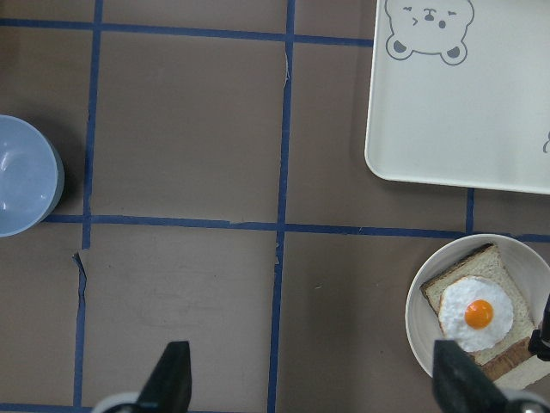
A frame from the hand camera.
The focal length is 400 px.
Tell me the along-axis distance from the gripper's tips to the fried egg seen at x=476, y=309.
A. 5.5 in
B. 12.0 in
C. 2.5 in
B

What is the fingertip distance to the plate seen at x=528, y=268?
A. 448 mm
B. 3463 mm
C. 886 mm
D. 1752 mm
A

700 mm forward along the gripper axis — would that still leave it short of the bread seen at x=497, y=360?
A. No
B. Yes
A

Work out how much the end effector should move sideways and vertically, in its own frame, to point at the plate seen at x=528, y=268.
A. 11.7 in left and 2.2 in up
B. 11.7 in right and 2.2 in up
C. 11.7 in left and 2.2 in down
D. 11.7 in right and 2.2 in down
D

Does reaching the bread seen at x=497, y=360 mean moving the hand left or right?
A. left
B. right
B

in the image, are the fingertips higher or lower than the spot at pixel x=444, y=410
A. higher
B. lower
A

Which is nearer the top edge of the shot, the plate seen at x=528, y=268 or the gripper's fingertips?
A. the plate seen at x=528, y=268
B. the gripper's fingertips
A

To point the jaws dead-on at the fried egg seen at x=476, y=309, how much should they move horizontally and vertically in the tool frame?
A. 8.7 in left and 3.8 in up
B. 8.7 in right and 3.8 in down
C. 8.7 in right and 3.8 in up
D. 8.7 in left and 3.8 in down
B

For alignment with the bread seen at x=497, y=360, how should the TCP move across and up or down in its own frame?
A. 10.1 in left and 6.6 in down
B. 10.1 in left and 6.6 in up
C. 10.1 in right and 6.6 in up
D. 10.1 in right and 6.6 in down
D

